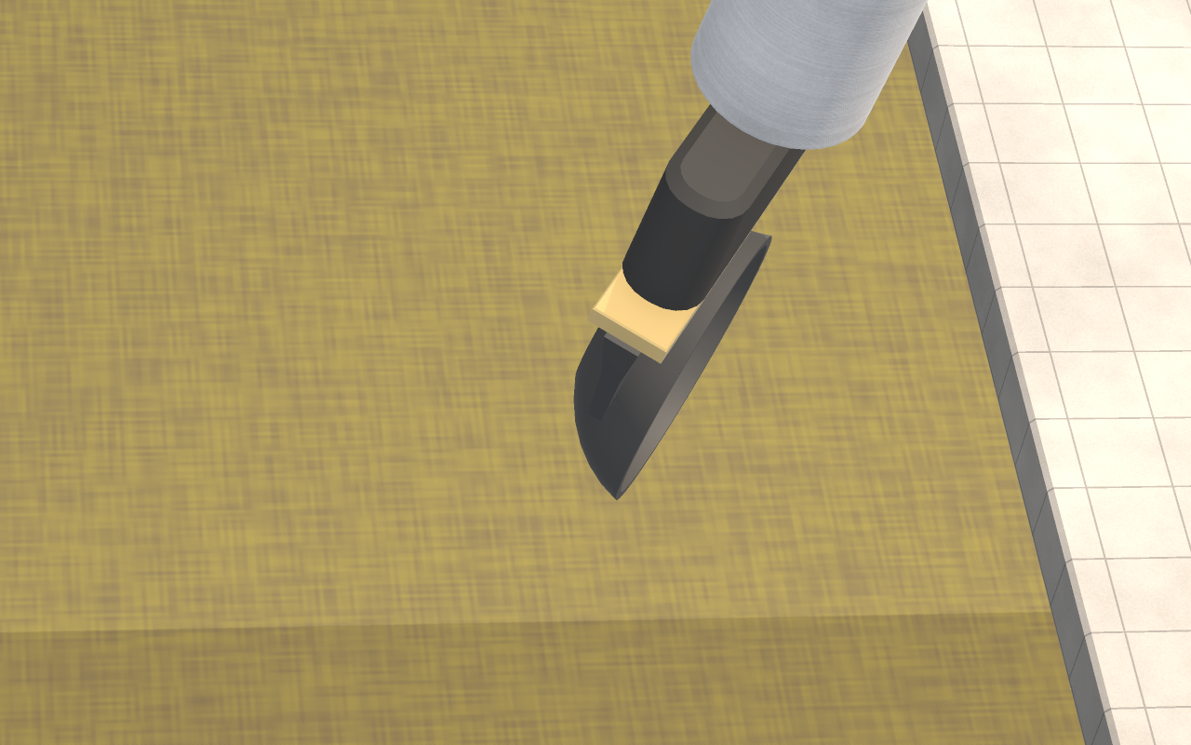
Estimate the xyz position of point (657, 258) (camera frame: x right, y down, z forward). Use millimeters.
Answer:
(17, -31, 1024)

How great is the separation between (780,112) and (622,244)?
168.6 cm

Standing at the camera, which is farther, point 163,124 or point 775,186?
point 163,124

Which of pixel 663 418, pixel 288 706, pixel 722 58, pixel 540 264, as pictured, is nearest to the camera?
pixel 722 58

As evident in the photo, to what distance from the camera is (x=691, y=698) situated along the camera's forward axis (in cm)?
243.8

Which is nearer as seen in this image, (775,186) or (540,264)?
(775,186)

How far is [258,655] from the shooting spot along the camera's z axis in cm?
241.6

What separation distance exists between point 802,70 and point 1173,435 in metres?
0.463

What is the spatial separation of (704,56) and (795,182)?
1.745 metres

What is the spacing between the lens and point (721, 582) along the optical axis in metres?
2.505

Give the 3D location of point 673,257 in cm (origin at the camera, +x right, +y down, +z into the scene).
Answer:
(2.1, -3.1, 102.0)

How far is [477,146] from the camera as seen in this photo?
2.744m

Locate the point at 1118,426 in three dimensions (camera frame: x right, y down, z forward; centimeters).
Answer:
(19.6, 2.0, 142.0)

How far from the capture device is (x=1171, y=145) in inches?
60.06

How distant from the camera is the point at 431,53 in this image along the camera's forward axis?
2.802 m

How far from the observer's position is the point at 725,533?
2533mm

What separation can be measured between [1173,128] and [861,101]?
0.542 m

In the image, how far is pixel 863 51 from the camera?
0.996 metres

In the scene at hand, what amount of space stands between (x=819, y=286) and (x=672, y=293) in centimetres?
167.2

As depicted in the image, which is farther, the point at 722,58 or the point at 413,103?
the point at 413,103

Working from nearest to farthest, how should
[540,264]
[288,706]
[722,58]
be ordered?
[722,58]
[288,706]
[540,264]

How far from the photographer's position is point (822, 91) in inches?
39.59

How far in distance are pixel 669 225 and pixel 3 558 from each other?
1.491 meters
